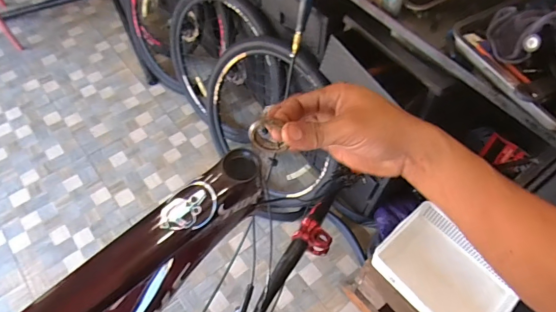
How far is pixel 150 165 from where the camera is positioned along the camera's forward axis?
5.613 ft

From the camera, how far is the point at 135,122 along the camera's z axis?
6.040 feet

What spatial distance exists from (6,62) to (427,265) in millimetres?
2236

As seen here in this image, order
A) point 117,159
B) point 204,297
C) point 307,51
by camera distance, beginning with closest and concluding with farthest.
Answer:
point 307,51
point 204,297
point 117,159

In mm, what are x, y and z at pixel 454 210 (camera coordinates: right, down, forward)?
(161, 49, 335)

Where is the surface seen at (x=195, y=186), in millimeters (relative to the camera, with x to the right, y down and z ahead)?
(-93, 35, 437)

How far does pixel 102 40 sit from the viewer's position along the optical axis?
2153 millimetres

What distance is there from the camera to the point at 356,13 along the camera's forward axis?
1.058 metres

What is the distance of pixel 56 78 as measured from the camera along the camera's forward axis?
6.554 ft

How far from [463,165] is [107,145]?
172.3 centimetres

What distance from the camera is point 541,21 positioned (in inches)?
24.63

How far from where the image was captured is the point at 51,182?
166.1cm

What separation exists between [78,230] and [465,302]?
55.30 inches

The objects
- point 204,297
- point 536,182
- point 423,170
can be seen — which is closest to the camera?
point 423,170

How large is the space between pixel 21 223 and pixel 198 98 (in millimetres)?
868

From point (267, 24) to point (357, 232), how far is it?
87.8cm

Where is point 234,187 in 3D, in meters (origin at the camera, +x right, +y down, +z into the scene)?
(-0.048, 0.035, 0.429)

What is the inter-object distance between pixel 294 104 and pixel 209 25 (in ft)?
4.639

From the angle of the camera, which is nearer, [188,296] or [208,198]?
[208,198]

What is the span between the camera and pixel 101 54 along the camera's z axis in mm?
2093

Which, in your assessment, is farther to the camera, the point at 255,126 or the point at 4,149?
the point at 4,149

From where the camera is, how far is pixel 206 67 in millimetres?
1847

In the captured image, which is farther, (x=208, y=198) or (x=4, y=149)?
(x=4, y=149)
